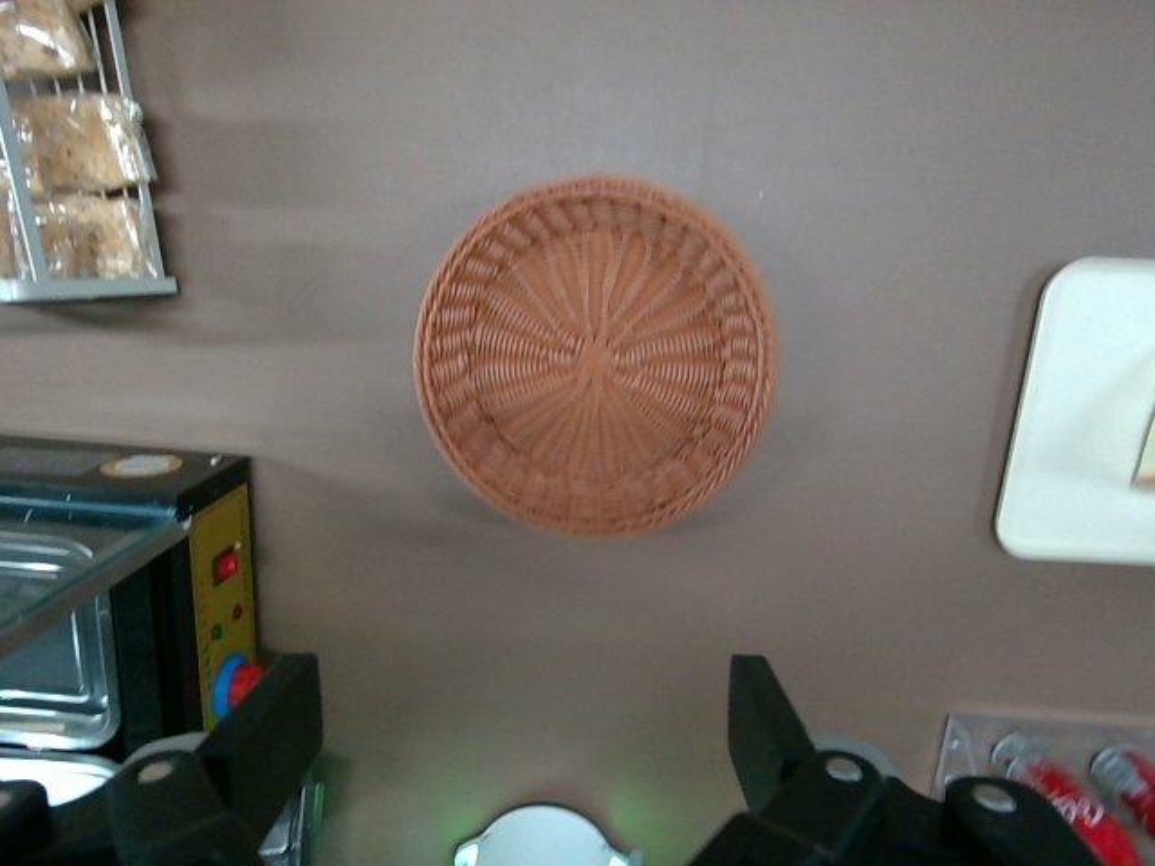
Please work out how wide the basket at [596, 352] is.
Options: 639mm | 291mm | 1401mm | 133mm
291mm
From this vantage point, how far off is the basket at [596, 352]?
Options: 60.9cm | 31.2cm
60.9cm
